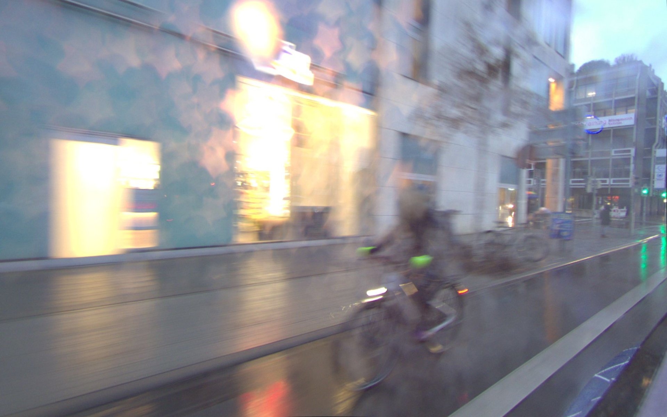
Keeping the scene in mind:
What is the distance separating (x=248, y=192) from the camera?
27.7ft

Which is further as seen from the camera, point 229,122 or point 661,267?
point 661,267

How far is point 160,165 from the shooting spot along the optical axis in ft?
23.5

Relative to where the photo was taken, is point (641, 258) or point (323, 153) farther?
point (323, 153)

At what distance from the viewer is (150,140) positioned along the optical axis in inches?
276

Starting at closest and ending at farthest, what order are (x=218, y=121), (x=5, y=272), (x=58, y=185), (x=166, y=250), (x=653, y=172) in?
(x=5, y=272) → (x=58, y=185) → (x=166, y=250) → (x=218, y=121) → (x=653, y=172)

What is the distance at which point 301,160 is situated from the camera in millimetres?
9420

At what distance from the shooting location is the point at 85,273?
6.24 m

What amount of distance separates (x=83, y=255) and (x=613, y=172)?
62017mm

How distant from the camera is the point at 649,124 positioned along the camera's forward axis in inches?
1861

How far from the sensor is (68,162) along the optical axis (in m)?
6.21

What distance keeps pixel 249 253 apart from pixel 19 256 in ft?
13.4

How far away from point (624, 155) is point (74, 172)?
62.2 m

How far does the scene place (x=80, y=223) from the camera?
250 inches

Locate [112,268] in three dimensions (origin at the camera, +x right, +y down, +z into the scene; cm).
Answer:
(-410, 116, 652)

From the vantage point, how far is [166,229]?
23.9 ft

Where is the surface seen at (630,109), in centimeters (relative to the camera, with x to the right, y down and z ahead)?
(4230, -1278, 4836)

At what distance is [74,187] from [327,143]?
872 centimetres

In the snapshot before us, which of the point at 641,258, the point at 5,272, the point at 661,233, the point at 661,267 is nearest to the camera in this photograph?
the point at 5,272

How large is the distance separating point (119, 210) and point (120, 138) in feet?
4.36

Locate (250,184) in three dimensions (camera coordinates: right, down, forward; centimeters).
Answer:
(-193, -49, 849)

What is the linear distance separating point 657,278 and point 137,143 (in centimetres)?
1111

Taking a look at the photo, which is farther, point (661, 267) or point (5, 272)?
point (661, 267)
